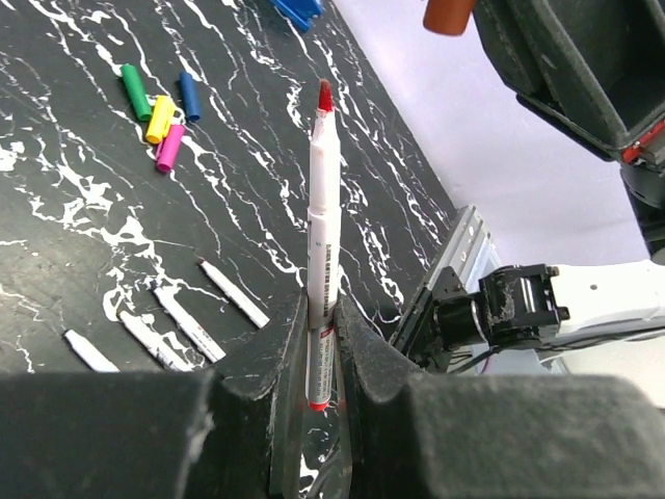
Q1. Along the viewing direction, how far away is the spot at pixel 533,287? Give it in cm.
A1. 42.9 cm

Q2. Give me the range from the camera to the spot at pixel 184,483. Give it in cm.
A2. 3.5 cm

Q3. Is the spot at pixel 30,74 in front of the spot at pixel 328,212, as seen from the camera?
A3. no

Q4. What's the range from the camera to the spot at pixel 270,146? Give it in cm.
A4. 41.3 cm

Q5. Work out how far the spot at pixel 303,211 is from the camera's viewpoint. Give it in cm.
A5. 41.7 cm

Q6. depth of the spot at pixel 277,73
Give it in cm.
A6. 45.8 cm

